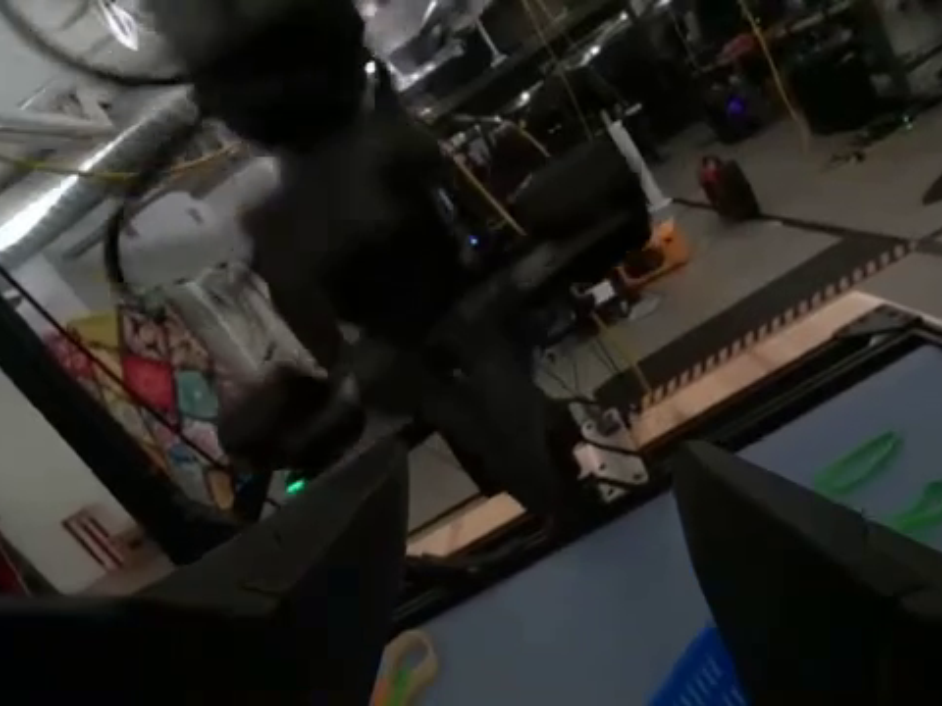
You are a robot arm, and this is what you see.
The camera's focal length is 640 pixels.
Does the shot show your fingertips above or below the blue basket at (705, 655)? The fingertips appear above the blue basket at (705, 655) in the shot.
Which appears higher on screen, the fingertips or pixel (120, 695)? In the picture, the fingertips appear higher than pixel (120, 695).
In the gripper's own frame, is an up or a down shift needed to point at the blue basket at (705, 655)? It's down in the gripper's frame.
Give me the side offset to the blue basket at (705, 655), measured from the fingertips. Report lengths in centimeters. 12cm right, approximately.
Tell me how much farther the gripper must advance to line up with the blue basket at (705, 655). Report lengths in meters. Around 0.19m forward.
